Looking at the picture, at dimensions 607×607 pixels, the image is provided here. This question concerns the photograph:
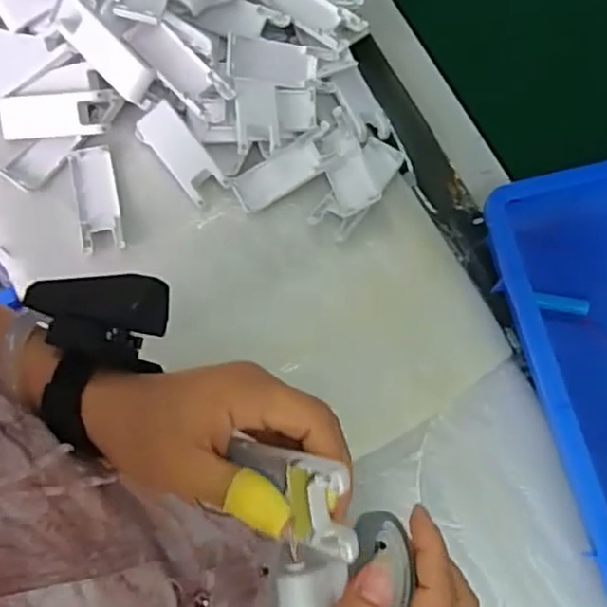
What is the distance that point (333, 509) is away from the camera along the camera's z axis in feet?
0.978

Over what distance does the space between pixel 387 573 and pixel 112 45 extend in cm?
51.4

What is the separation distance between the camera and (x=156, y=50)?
60.5 centimetres

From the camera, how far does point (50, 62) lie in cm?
62.2

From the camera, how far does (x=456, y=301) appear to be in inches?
22.93

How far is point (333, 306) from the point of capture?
0.592 metres

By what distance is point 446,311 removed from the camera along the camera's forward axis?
1.901ft

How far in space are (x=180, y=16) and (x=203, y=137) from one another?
0.350 ft

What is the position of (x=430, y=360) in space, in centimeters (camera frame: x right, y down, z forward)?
(10.9, 4.9, 57.3)

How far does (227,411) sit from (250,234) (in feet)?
1.087

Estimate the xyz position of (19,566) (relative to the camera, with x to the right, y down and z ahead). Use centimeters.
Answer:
(-11.4, 10.5, 26.9)

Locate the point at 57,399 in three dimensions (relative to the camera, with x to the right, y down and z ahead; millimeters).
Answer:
(-122, 47, 332)

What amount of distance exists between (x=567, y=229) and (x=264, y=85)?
0.989ft

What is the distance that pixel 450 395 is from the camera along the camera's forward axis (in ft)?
1.862

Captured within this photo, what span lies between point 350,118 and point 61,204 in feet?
0.917

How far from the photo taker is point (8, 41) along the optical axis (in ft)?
2.110

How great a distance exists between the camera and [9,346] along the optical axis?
0.365 metres

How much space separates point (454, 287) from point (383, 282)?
63mm
